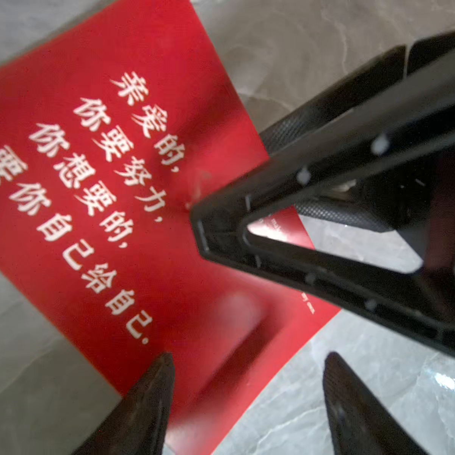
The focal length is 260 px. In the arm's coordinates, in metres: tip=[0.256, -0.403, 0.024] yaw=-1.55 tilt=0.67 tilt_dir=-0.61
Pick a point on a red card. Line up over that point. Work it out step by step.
Red card: pixel (67, 158)
Spot straight below the gripper: (231, 353)
Offset right in the image ≈ -0.059 m
Offset up in the image ≈ 0.070 m
Image right, in the arm's axes = (cos(yaw), sin(yaw)) = (cos(-1.55), sin(-1.55)) = (0.021, -1.000)
Image up, in the arm's axes = (-sin(yaw), cos(yaw)) = (1.000, 0.021)
Move = offset right · image right + offset up · image up = -0.059 · (0.021, -1.000) + 0.070 · (1.000, 0.021) = (0.069, 0.060) m
Goal = tip + move = (0.256, -0.403) + (0.069, 0.060) = (0.325, -0.343) m
Length of the move = √(0.069² + 0.060²) = 0.091 m
Lined up before the move (within 0.02 m)? 0.091 ≥ 0.02, so no
